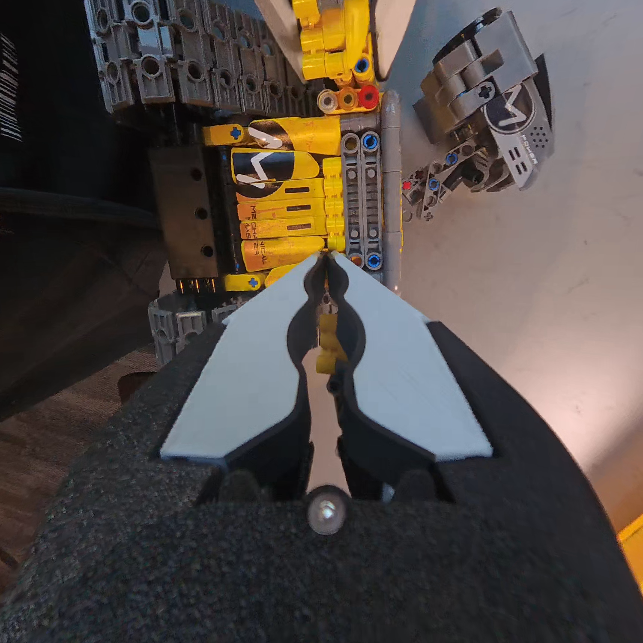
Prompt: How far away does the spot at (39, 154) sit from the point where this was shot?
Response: 18 cm

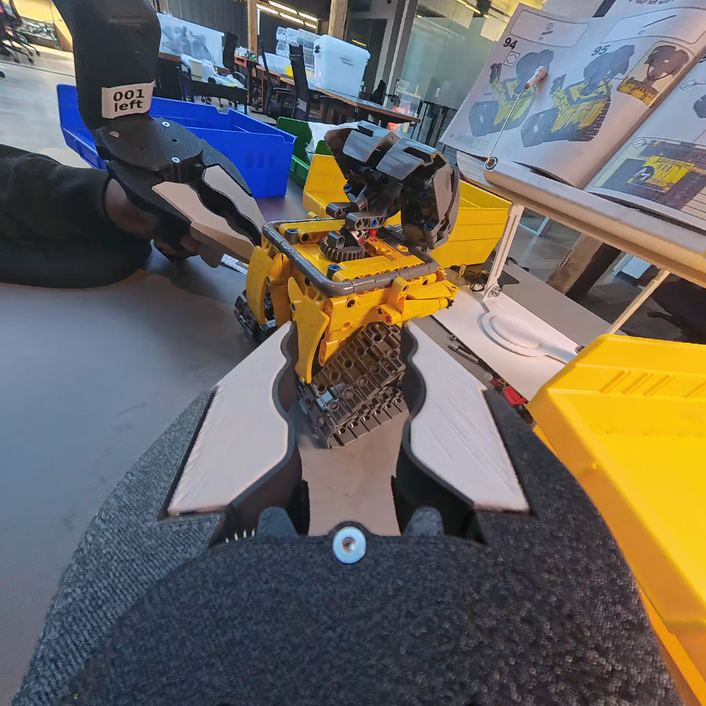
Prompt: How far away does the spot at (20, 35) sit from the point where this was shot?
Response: 430 cm

